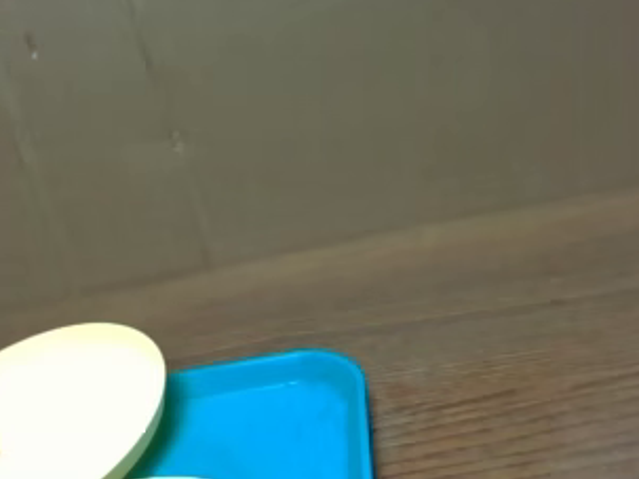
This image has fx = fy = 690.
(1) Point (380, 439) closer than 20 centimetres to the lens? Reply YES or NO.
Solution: NO.
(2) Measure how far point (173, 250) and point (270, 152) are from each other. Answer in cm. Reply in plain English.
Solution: Point (173, 250) and point (270, 152) sit about 13.6 centimetres from each other.
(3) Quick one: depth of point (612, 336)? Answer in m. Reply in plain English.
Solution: Point (612, 336) lies at roughly 0.419 metres from the camera.
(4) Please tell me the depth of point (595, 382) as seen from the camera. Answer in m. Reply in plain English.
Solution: From where the picture was taken, point (595, 382) is about 0.384 metres away.
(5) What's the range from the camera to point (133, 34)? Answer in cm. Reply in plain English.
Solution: Point (133, 34) sits 57.8 centimetres from the camera.
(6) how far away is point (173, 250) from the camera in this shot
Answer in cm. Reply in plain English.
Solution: Point (173, 250) is at a depth of 65.3 centimetres.
